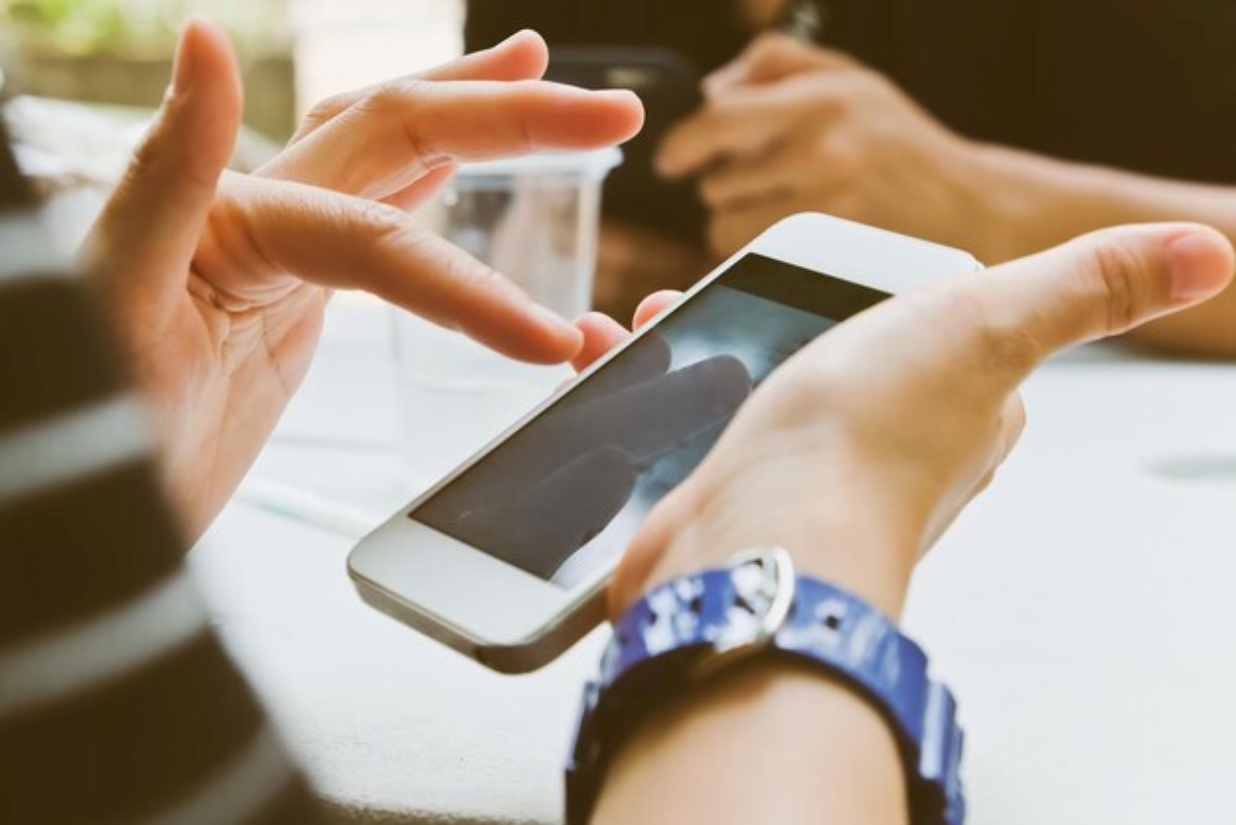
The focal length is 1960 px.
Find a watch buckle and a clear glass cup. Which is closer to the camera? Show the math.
Watch buckle: pixel (761, 599), depth: about 40.0 cm
Clear glass cup: pixel (526, 251), depth: about 71.1 cm
Comparison: 40.0 < 71.1
Closer to the camera: watch buckle
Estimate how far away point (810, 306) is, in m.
0.516
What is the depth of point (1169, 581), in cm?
58.5
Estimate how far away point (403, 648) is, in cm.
54.9
